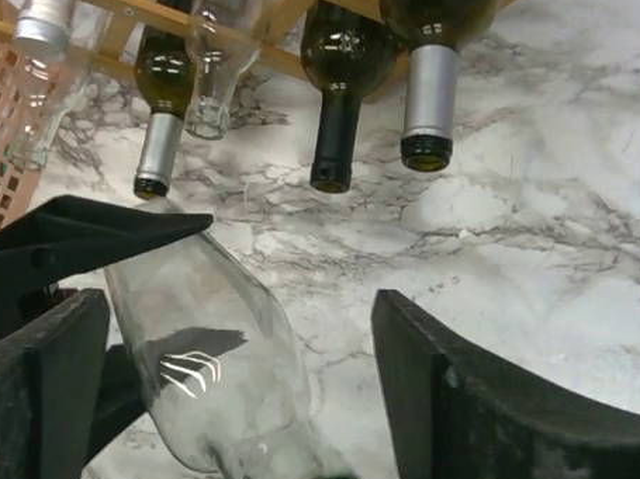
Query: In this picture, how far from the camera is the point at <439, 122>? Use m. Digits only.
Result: 0.341
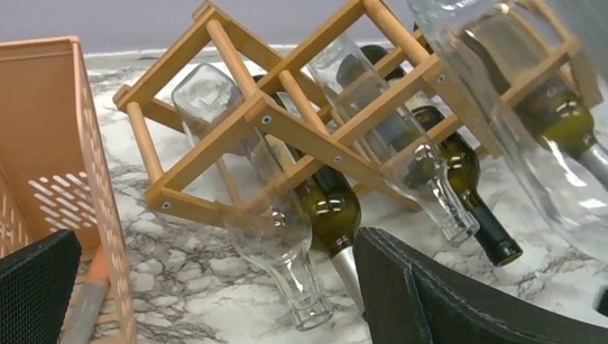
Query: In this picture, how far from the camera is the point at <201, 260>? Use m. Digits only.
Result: 0.513
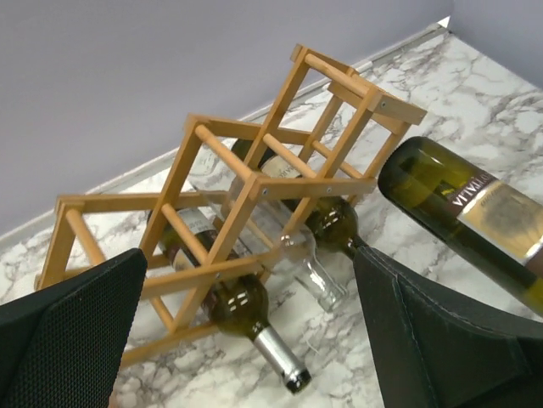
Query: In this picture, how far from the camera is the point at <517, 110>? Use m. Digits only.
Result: 0.626
